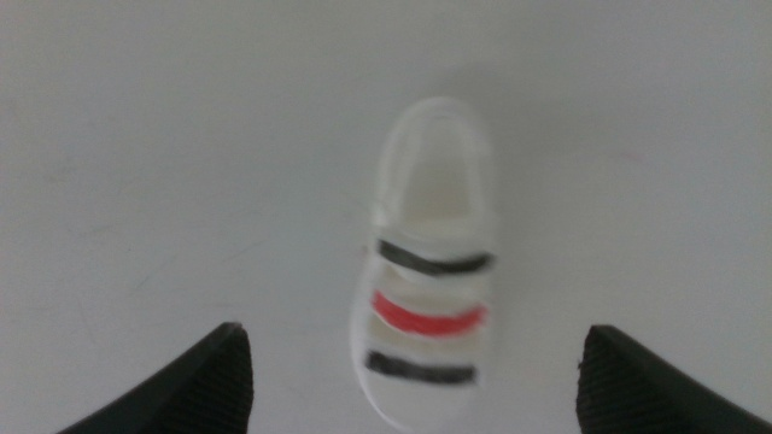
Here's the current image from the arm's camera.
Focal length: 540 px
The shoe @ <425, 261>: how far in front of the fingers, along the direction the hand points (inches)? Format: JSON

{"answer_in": 3.5}

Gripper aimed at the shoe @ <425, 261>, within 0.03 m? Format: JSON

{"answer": true}

